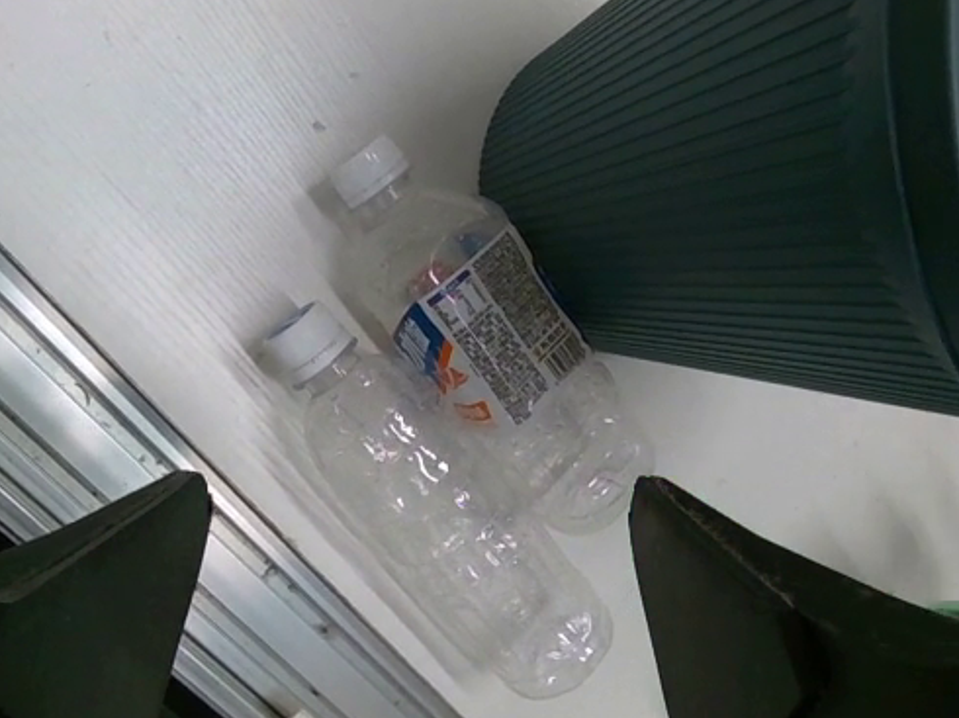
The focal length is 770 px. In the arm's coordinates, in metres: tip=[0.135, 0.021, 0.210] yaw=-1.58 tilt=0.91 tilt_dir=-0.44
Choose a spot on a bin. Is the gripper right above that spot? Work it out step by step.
Bin: pixel (732, 184)
Spot straight below the gripper: (214, 408)
Gap right in the image ~ 0.109 m
Gap up in the image ~ 0.072 m
Image right, in the arm's axes = (cos(yaw), sin(yaw)) = (cos(-1.58), sin(-1.58)) = (-0.009, -1.000)
Image up, in the arm's axes = (-sin(yaw), cos(yaw)) = (1.000, -0.009)
Move = gap right * image right + gap up * image up = 0.109 * (-0.009, -1.000) + 0.072 * (1.000, -0.009) = (0.071, -0.110) m
Target = tip + move = (0.135, 0.021) + (0.071, -0.110) = (0.206, -0.089) m
Distance to move = sqrt(0.071**2 + (-0.110)**2) = 0.131 m
Lined up (within 0.02 m)? 0.131 >= 0.02, so no
